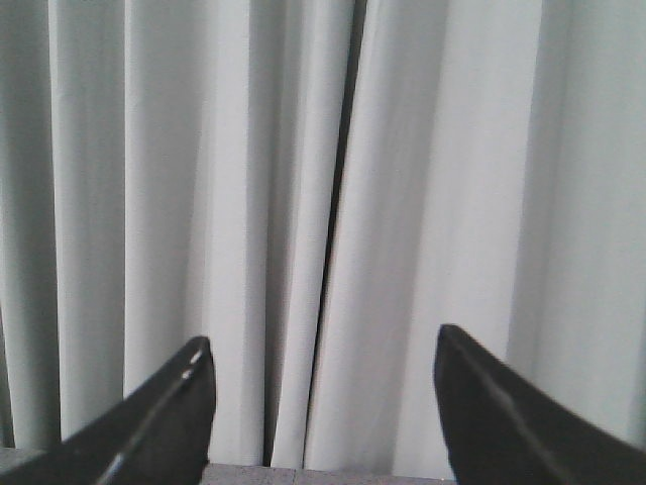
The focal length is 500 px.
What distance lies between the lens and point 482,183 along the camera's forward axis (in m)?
0.60

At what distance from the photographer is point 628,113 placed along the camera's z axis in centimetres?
59.1

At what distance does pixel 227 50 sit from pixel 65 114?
8.35 inches

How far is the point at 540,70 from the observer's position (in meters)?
0.57

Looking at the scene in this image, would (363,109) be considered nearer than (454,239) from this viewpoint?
Yes

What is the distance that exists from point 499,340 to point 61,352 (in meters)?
0.56

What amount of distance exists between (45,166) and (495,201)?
1.868 ft

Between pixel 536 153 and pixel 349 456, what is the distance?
0.45 meters

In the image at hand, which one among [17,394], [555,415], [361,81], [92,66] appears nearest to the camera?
[555,415]

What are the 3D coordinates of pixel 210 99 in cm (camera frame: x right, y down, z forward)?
(-13.6, -16.3, 61.8)

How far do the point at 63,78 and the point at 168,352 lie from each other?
36.0 cm

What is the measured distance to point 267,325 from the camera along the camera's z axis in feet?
2.12

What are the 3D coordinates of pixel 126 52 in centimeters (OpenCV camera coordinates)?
(-21.7, -20.1, 56.3)

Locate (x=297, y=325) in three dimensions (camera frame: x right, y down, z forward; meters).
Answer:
(-0.028, 0.117, 0.614)

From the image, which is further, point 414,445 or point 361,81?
point 414,445

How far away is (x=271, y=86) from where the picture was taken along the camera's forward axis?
59.7 centimetres

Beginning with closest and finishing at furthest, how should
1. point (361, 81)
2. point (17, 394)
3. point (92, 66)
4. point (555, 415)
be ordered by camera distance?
1. point (555, 415)
2. point (361, 81)
3. point (92, 66)
4. point (17, 394)

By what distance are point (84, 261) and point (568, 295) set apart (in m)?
0.63

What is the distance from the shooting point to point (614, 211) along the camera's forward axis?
0.61m

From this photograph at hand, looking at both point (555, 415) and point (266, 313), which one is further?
point (266, 313)

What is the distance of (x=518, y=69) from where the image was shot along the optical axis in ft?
1.88

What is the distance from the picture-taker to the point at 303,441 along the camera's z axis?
649 mm

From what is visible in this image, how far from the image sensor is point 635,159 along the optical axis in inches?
23.35
